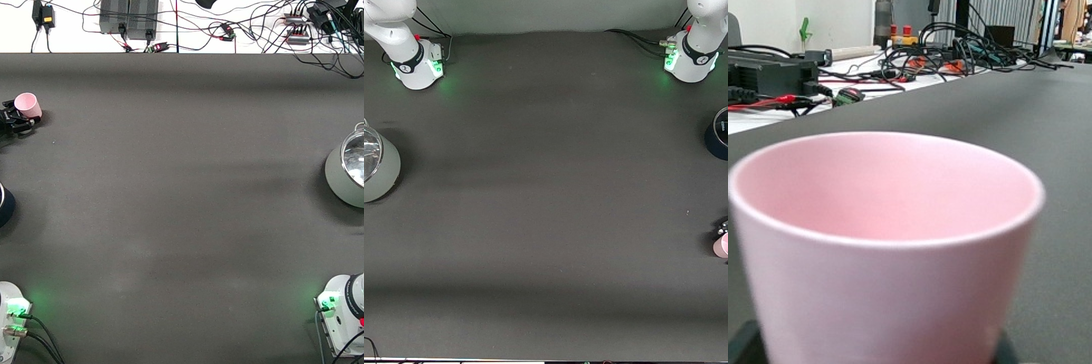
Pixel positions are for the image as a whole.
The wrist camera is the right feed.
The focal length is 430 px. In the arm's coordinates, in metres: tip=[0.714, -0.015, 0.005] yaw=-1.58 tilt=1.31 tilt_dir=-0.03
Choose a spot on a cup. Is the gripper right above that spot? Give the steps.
Cup: at (883, 264)
Spot straight below the gripper: (875, 353)
Error right in the picture ~ 0.004 m
Error up in the picture ~ -0.055 m, ignoring height (the point only appears above the landing spot because of the viewpoint)
Picture right, in the arm's axes = (cos(yaw), sin(yaw)) = (cos(-1.58), sin(-1.58)) = (-0.009, -1.000)
Picture up, in the arm's axes = (-sin(yaw), cos(yaw)) = (1.000, -0.009)
Move = error right * picture right + error up * picture up = 0.004 * (-0.009, -1.000) + (-0.055) * (1.000, -0.009) = (-0.055, -0.004) m
New position = tip + move = (0.714, -0.015) + (-0.055, -0.004) = (0.659, -0.019) m
Distance to move = sqrt((-0.055)**2 + (-0.004)**2) = 0.055 m
Lined up (within 0.02 m)? 0.055 >= 0.02, so no
